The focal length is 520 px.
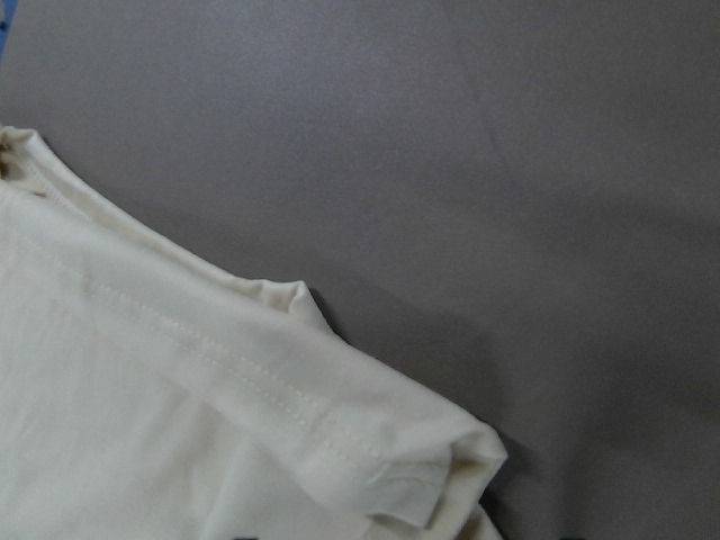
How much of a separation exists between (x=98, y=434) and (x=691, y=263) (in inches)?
8.38

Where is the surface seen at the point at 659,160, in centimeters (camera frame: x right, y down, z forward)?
(8.0, -2.9, 14.0)

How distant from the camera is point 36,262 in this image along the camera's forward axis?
217 millimetres

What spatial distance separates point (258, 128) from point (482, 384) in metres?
0.117

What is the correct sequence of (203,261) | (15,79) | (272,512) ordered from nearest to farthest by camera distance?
(272,512)
(203,261)
(15,79)

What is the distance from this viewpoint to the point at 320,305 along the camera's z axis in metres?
0.178

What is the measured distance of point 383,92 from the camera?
0.170 m

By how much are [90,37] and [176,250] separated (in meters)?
0.104

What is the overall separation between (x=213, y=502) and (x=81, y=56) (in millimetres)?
190

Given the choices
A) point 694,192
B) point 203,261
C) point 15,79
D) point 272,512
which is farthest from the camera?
point 15,79

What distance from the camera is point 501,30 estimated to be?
15.6 cm

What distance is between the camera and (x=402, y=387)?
15.7 centimetres

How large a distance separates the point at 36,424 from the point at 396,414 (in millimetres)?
162

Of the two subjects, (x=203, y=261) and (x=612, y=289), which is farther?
(x=203, y=261)

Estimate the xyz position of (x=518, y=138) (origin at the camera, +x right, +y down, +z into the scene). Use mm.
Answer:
(46, -38, 154)

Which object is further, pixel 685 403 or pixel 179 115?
pixel 179 115

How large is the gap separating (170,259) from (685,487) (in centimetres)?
17.9

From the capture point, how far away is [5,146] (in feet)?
0.759

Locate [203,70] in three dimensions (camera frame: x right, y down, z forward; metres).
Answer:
(-0.060, -0.075, 0.198)

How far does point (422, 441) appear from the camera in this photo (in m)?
0.148

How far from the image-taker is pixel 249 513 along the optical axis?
17.6 cm

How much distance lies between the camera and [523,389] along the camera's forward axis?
15.3 cm

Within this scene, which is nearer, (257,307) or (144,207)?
(257,307)
